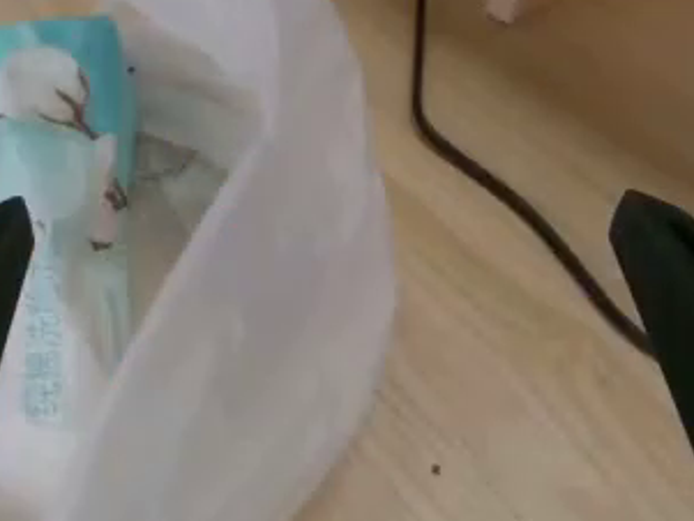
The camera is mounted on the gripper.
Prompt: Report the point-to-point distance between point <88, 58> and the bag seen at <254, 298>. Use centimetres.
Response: ~12.5 centimeters

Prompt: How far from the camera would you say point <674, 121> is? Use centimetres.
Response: The camera is 38.3 centimeters from point <674, 121>.

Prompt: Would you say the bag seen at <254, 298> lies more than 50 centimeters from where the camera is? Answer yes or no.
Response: no

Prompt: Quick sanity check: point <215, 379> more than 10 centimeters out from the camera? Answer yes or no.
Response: yes

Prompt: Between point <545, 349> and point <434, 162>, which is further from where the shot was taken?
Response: point <434, 162>

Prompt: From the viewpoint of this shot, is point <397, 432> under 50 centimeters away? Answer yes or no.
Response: yes

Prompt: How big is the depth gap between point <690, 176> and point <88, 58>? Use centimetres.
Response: Estimated 8.7 centimeters.

